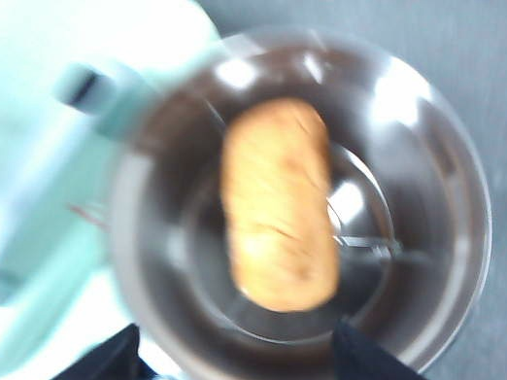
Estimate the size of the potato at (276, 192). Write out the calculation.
Physical size ≈ 9.4 cm
Opposite edges: (269, 101), (287, 311)
Size in pixels = sqrt((287 - 269)^2 + (311 - 101)^2) = 211 px
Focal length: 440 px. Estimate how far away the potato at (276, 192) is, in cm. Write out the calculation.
Depth = focal length * physical size / size in pixels = 440 * 9.4 / 211 = 19.6 cm
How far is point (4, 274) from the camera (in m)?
0.225
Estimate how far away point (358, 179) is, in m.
0.223
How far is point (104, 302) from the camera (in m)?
0.266
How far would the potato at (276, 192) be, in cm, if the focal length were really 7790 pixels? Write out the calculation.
Depth = focal length * physical size / size in pixels = 7790 * 9.4 / 211 = 347.0 cm
